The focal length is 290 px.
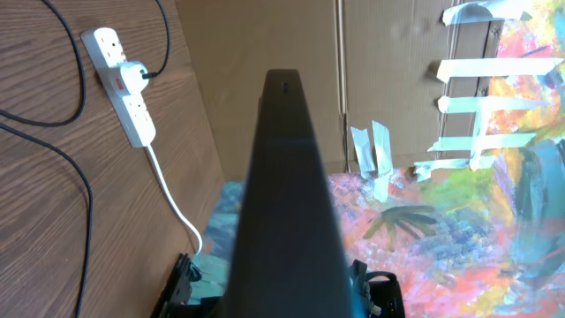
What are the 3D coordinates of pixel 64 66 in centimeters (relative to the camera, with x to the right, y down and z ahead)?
(-31.2, -13.3, 40.6)

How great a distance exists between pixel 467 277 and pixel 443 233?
31.0 cm

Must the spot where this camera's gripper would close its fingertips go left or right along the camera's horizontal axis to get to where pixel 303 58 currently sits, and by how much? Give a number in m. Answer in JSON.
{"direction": "right", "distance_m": 0.059}

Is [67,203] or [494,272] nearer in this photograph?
[67,203]

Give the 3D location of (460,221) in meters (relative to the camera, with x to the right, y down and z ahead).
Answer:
(0.684, 0.238, 1.101)

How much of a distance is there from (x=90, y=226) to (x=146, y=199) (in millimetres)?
151

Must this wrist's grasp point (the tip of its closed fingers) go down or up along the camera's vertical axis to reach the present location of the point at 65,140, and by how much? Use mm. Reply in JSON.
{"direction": "up", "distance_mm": 60}

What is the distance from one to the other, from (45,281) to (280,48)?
0.72 metres

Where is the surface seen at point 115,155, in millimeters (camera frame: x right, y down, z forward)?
(-289, -8, 491)

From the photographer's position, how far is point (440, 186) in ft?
3.37

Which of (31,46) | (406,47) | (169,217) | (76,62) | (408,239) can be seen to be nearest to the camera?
(31,46)

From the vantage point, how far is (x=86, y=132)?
1.425ft

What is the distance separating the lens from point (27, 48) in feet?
1.17

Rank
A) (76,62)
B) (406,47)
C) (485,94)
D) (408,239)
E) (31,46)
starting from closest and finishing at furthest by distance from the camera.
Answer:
(31,46) < (76,62) < (406,47) < (485,94) < (408,239)

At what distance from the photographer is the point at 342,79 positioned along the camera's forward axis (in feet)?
2.81

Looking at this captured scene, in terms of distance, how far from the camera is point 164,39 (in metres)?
0.70

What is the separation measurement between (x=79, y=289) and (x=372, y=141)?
2.748 ft

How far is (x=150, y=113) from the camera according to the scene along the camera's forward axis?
2.004 ft

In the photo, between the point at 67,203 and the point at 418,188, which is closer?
the point at 67,203

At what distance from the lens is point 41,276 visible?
34.5 cm

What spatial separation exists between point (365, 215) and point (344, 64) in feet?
1.91

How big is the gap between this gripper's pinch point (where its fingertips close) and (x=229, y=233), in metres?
1.17

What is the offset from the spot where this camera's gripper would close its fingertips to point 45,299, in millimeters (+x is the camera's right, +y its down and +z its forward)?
(-289, 136, 252)

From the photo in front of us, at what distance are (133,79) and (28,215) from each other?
248mm

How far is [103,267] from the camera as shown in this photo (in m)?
0.44

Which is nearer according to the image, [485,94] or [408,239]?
[485,94]

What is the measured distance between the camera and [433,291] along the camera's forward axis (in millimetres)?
1309
